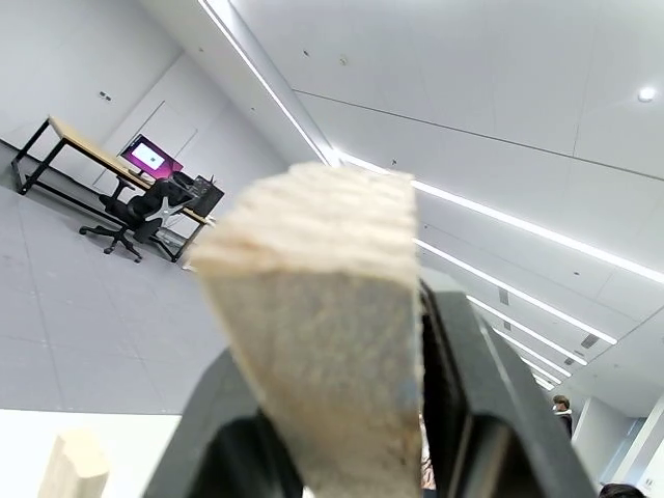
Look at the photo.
The camera sees point (370, 198) at a depth of 0.069 m.
Point (16, 353) lies at roughly 1.263 m from the camera.
The image puts point (288, 414) at a depth of 0.062 m.
Comparing how far point (62, 437) and point (536, 17) are from the camera, the farther is point (536, 17).
Point (379, 467) lies at roughly 0.067 m from the camera.
